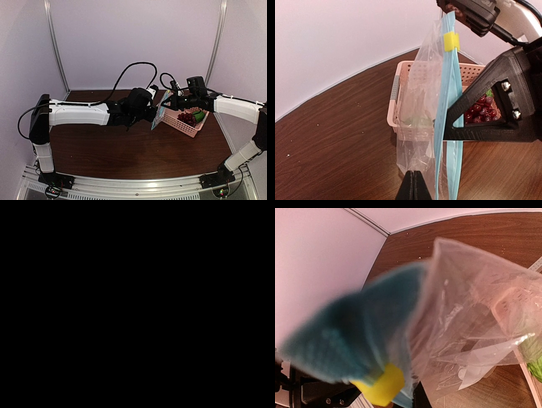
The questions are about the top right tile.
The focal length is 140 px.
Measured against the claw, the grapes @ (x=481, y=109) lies right.
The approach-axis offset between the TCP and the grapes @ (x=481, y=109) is 21.2 cm.
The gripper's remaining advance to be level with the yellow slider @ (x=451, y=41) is 4.2 cm.
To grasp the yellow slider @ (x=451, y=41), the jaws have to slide right.
